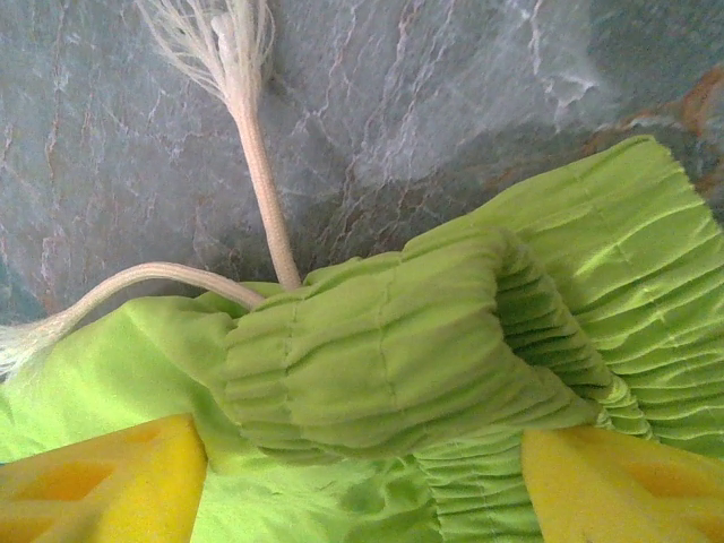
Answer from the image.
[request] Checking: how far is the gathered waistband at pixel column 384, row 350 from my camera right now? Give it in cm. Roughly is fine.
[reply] 8 cm.
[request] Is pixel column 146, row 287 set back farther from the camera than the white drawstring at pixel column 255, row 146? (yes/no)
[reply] Yes.
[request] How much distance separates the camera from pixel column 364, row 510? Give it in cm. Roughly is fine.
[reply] 12 cm.
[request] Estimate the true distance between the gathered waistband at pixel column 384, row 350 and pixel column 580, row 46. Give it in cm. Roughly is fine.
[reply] 6 cm.
